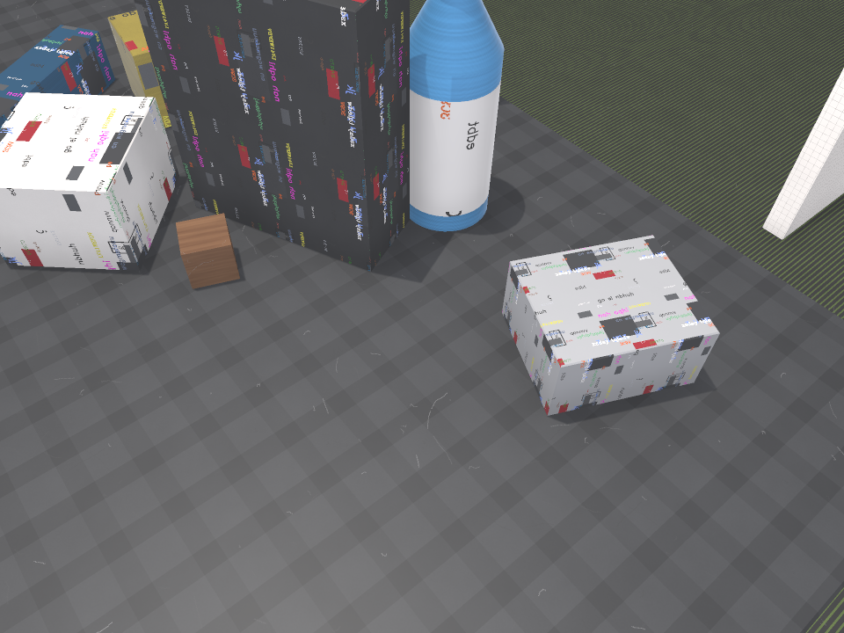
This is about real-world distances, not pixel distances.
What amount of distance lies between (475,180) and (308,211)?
0.12m

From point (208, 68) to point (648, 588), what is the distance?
39.0 centimetres

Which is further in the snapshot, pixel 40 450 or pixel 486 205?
pixel 486 205

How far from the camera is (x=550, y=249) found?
0.53 metres

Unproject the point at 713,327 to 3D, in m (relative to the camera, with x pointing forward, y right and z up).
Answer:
(0.416, 0.169, -0.006)

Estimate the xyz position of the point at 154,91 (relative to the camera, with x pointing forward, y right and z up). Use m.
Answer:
(0.590, -0.221, 0.185)

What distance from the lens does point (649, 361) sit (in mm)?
417

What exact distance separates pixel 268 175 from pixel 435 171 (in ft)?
0.38

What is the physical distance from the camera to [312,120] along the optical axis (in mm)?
432

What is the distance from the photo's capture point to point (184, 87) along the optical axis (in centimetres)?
46.3

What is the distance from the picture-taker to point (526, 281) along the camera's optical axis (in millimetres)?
437

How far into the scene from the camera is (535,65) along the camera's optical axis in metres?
2.10

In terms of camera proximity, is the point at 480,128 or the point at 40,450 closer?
the point at 40,450

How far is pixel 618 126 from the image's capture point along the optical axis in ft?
6.27

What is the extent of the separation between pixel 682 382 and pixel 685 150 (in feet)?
5.12

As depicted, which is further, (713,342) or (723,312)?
(723,312)

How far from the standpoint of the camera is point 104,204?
0.46 m
